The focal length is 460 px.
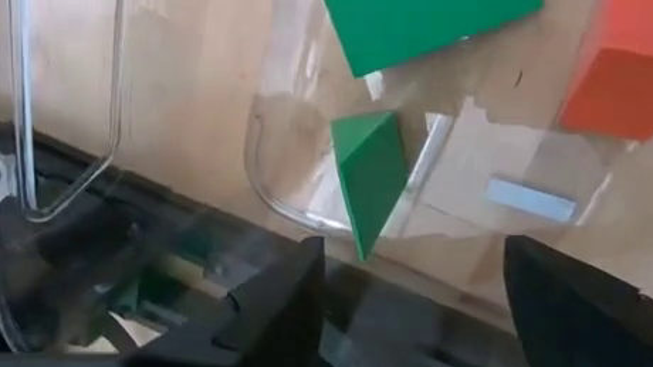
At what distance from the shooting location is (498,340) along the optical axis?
201mm

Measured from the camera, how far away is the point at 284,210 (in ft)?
0.715

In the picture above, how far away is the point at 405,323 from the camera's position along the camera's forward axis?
207mm

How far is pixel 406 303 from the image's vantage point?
0.689 feet

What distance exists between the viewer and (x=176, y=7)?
0.639 ft

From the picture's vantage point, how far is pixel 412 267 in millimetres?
207

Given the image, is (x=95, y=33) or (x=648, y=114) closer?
(x=648, y=114)

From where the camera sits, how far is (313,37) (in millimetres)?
181

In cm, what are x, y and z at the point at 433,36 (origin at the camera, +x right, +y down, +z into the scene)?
(3.5, -4.8, 14.6)

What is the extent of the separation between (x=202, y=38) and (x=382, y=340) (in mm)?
153

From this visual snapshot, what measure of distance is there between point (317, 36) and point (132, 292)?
0.162 meters

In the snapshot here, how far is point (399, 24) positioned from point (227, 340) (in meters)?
0.115

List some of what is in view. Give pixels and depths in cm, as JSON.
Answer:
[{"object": "red block", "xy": [645, 37], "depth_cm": 11.5}, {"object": "smaller green pc", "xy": [374, 176], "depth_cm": 15.2}]

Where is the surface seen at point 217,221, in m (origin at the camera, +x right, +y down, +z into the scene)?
(-0.052, 0.019, 0.229)

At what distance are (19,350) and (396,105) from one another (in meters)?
0.167

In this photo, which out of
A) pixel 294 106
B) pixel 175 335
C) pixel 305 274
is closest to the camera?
pixel 175 335

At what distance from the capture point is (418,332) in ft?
0.673

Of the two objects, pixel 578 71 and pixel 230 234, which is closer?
pixel 578 71
